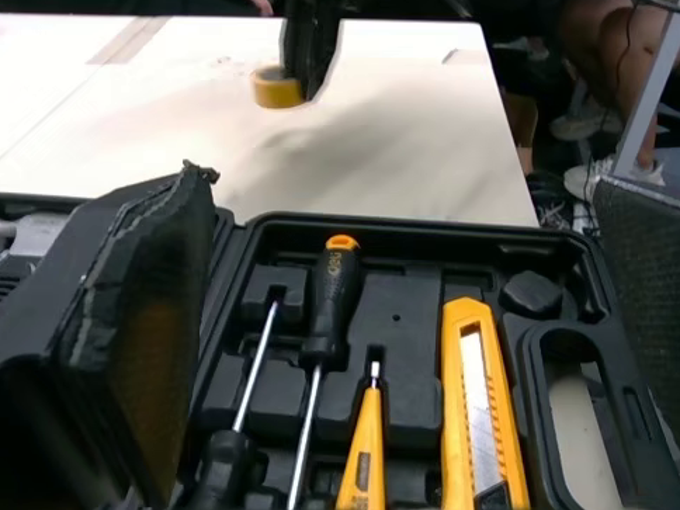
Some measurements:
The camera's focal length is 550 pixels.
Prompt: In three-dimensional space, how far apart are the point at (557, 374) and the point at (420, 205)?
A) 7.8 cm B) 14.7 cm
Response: B

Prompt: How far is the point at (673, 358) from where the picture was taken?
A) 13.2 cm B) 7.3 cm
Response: B

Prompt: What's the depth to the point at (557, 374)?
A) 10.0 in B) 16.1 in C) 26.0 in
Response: A

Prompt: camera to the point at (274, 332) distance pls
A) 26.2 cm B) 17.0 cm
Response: A

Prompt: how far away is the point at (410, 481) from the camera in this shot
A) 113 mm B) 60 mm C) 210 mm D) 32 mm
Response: C

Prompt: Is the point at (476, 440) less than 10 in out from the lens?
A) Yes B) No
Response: A

